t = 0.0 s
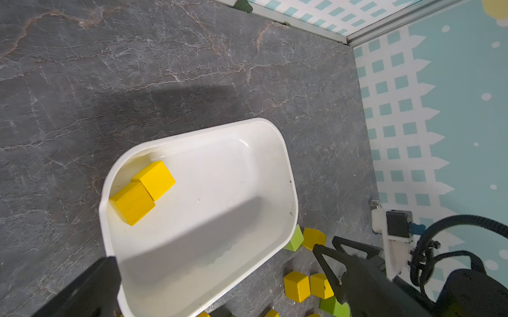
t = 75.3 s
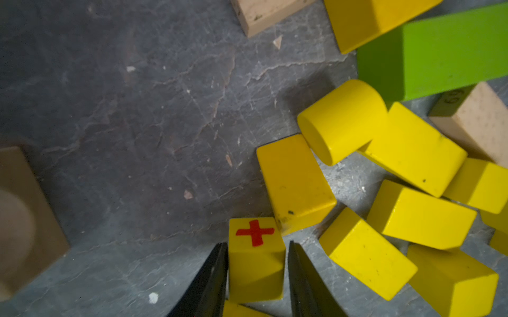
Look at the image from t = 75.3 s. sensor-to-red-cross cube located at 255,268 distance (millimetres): 87
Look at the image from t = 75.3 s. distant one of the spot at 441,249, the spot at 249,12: spot at 441,249
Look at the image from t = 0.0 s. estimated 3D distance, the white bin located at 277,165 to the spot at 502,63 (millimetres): 566
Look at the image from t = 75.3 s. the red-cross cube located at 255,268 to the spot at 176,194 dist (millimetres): 57
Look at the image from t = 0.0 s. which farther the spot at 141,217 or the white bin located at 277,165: white bin located at 277,165
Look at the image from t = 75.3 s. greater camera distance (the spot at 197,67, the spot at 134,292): spot at 134,292
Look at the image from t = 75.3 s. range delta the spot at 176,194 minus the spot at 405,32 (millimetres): 31
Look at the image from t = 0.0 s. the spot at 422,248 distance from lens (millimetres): 352
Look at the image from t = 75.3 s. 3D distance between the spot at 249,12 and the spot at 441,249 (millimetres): 171
